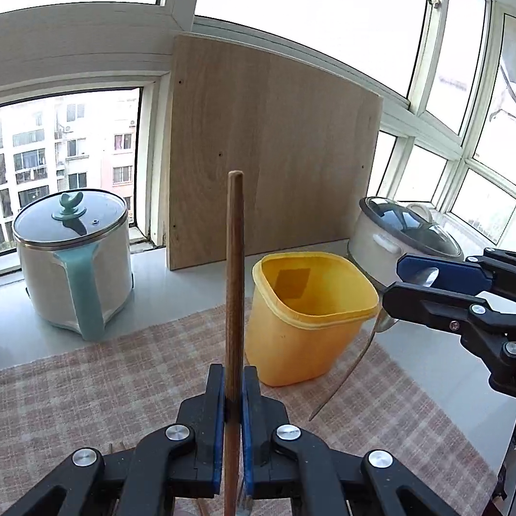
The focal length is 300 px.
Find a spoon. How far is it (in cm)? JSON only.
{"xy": [385, 322], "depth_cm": 13.9}
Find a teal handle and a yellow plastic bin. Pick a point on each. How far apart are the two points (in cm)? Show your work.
Teal handle: pixel (74, 268), depth ≈ 29.6 cm
Yellow plastic bin: pixel (307, 317), depth ≈ 28.0 cm
Gap in the image plane ≈ 25.0 cm
Depth gap = 29.6 - 28.0 = 1.6 cm
Distance = √(gap in the image plane² + depth gap²) = √(25.0² + 1.6²) = 25.1 cm
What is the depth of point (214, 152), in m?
0.455
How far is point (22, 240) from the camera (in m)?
0.293
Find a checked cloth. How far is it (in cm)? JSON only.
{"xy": [45, 399], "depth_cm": 30.0}
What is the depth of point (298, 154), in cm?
54.1
